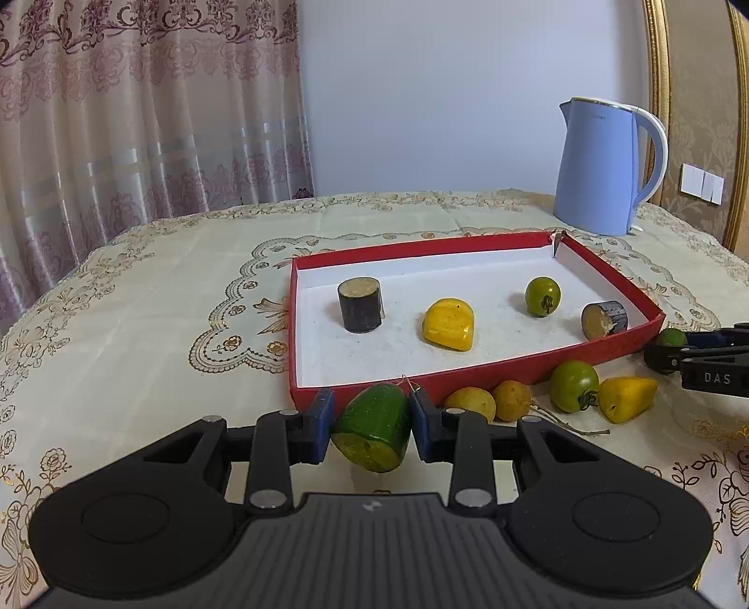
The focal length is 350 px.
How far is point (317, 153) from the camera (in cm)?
129.5
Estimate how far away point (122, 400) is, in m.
0.22
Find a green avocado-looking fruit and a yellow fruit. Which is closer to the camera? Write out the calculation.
Green avocado-looking fruit: pixel (370, 432), depth ~ 11.9 cm
Yellow fruit: pixel (469, 398), depth ~ 19.1 cm
Depths: 11.9 < 19.1
Closer to the camera: green avocado-looking fruit
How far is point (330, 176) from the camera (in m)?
1.33
